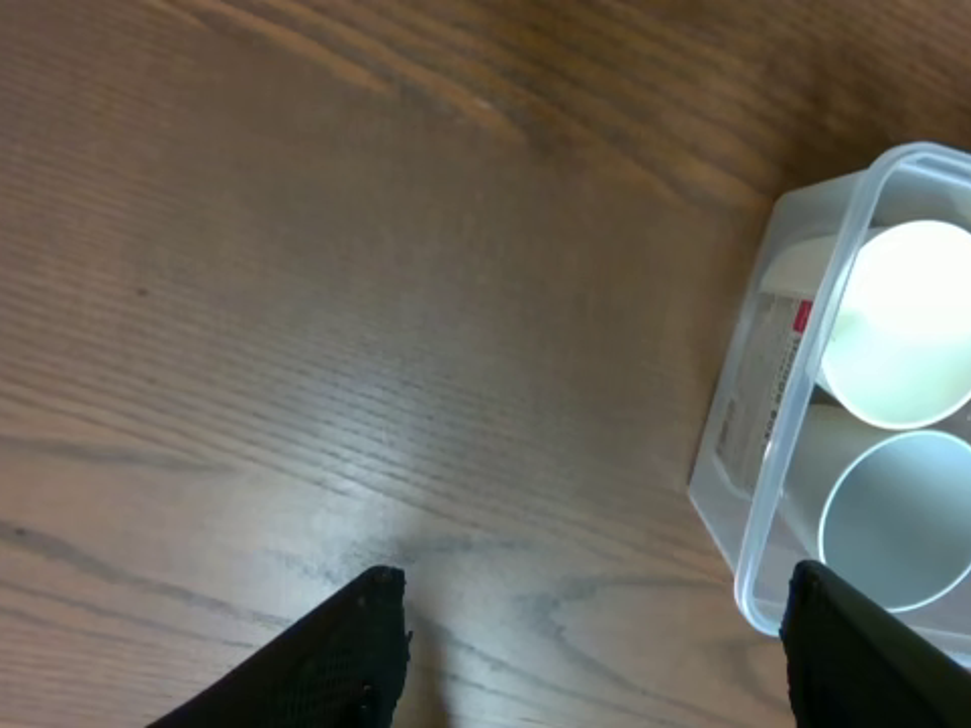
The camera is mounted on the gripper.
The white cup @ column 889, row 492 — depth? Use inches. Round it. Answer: 11 in
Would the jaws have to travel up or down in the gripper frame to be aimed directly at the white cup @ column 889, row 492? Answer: down
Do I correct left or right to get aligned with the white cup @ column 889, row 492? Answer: right
